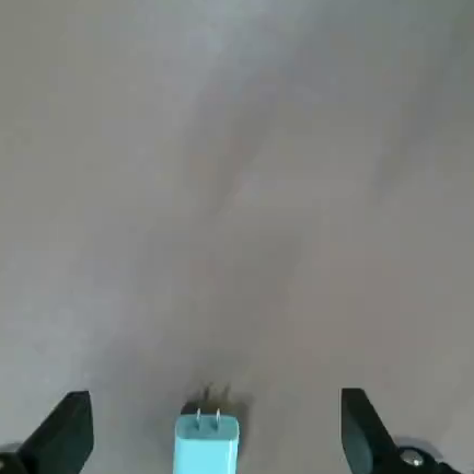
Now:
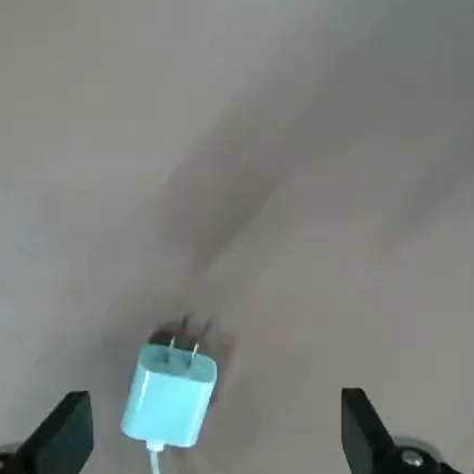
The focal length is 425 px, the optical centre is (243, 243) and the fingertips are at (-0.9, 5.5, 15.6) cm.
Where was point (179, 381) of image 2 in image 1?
[210, 442]
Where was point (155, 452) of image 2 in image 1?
out of view
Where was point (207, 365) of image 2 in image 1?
[230, 423]
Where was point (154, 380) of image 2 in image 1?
[190, 445]
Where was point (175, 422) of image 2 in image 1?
out of view
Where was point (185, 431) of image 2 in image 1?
out of view
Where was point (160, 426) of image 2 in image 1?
out of view
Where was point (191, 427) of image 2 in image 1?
out of view
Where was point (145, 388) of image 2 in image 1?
[184, 453]
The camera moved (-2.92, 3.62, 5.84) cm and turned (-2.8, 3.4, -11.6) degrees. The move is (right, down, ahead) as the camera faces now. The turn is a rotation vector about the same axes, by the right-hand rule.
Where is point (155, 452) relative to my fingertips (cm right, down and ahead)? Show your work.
In image 1: out of view, so can't triangulate
Depth by eye ≈ 24.2 cm
Right of the camera = (x − centre x) × depth / focal length = (155 − 243) × 24.2 / 425 = -5.0 cm
Down from the camera = (y − centre y) × depth / focal length = (452 − 243) × 24.2 / 425 = 11.9 cm
From the fingertips = (right, down, depth) − fingertips = (-5.0, 11.9, 24.2) − (-0.9, 5.5, 15.6) = (-4.1, 6.4, 8.6) cm
If I closed now, would that point be between the fingertips? no
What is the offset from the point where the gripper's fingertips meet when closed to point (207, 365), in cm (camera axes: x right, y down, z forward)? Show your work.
In image 1: (230, 423)
Lens distortion: small
Without the rotation = (230, 423) rotated by (2.8, -3.4, 11.6) degrees = (172, 391)
Disparity in x = 172 − 207 = -35 px
Pixels from centre = 172 − 243 = -71 px
Depth = (focal length × move right − pixels from centre × move ahead) / disparity = (425 × (-2.92) − (-71) × 5.84) / (-35) = (-1241 − (-414.64)) / (-35) = -826.36 / (-35) = 23.6 cm
Right of the camera = (x − centre x) × depth / focal length = (207 − 243) × 23.6 / 425 = -2.0 cm
Down from the camera = (y − centre y) × depth / focal length = (365 − 243) × 23.6 / 425 = 6.8 cm
From the fingertips = (right, down, depth) − fingertips = (-2.0, 6.8, 23.6) − (-0.9, 5.5, 15.6) = (-1.1, 1.3, 8.0) cm
If I closed now, would that point be between the fingertips? no
